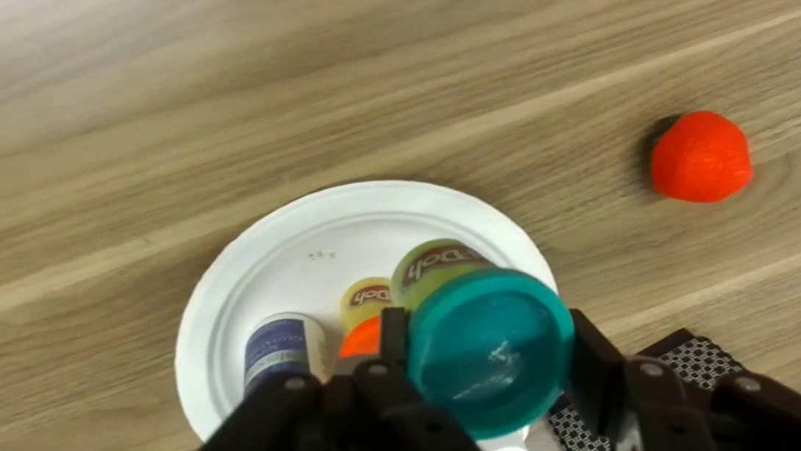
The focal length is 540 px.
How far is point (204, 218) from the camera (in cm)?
26.7
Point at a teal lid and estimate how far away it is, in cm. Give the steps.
Pixel: (491, 359)
Endpoints: (429, 296), (555, 399)
Size in pixels = sqrt((555 - 429)^2 + (399 - 296)^2) = 163 px
Physical size: about 4.8 cm
Depth = focal length * physical size / size in pixels = 540 * 4.8 / 163 = 15.9 cm
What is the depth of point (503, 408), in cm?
15.8
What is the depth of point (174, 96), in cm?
23.9
